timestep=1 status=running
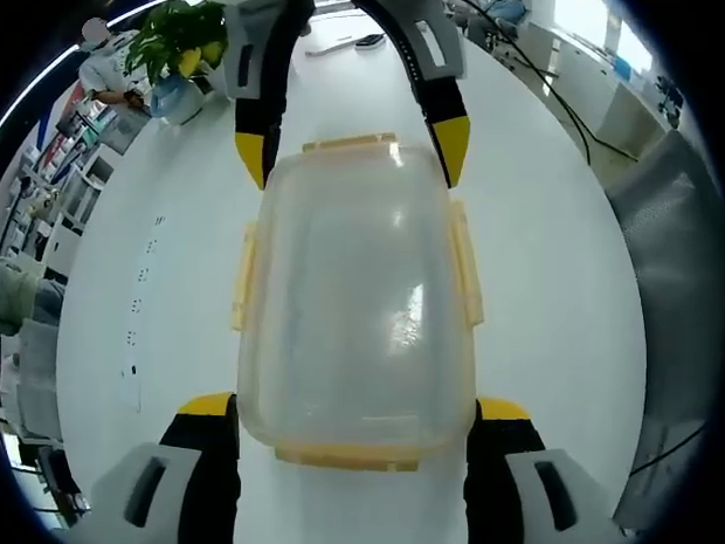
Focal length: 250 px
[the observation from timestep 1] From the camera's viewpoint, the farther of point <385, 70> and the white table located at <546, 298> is point <385, 70>.
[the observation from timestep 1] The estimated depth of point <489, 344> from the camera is 15.5cm.
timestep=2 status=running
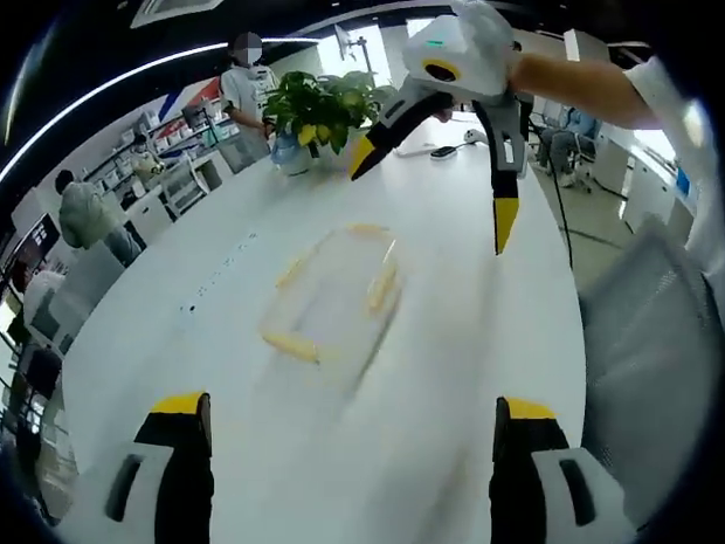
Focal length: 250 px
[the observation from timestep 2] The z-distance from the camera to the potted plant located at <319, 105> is 53.9cm.
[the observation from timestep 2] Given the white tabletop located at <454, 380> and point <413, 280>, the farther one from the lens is point <413, 280>.
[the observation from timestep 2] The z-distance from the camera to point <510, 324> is 25.2cm.
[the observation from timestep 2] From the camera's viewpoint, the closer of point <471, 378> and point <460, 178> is point <471, 378>.
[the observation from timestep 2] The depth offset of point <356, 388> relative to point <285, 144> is -44.5cm.
